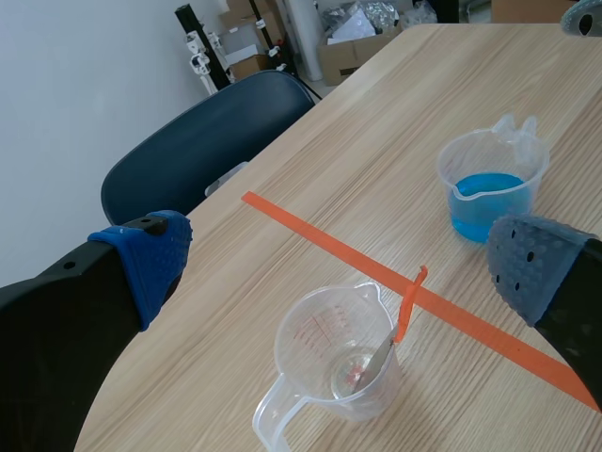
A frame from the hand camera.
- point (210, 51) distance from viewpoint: 179.7 cm
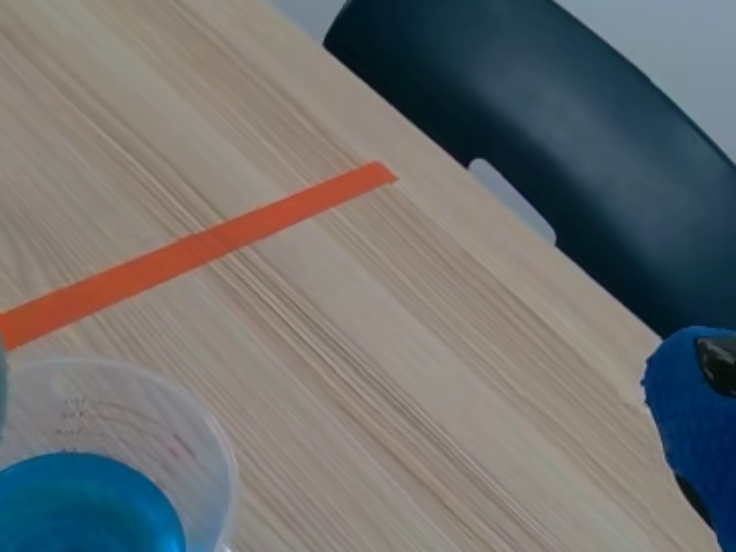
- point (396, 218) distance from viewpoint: 52.2 cm
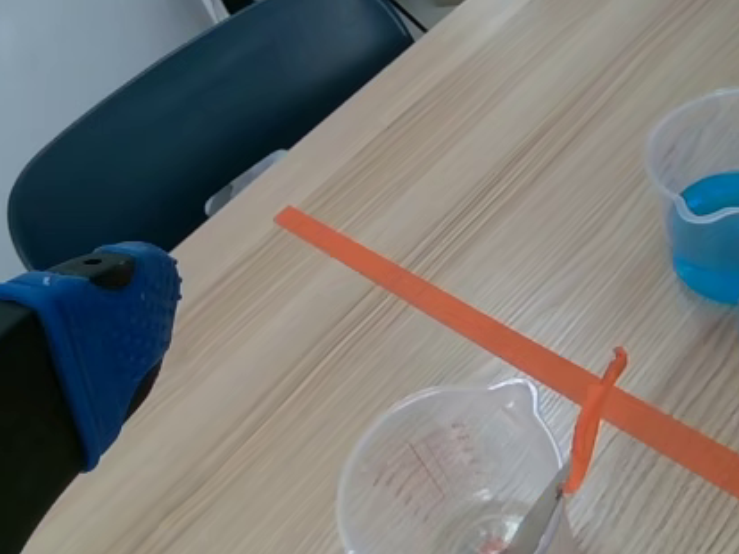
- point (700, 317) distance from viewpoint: 37.8 cm
